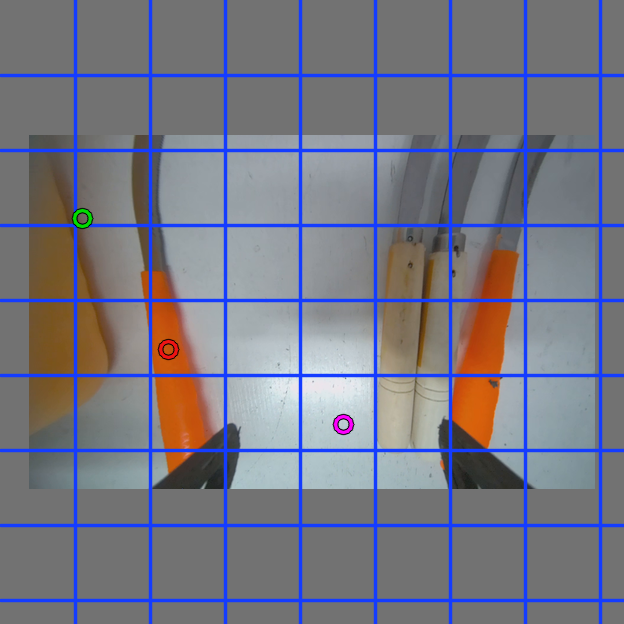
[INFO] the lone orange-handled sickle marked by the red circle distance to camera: 13.7 cm.
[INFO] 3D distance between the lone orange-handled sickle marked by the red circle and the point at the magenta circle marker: 13.8 cm.
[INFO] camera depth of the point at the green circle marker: 13.1 cm.
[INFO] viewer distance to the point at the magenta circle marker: 15.5 cm.
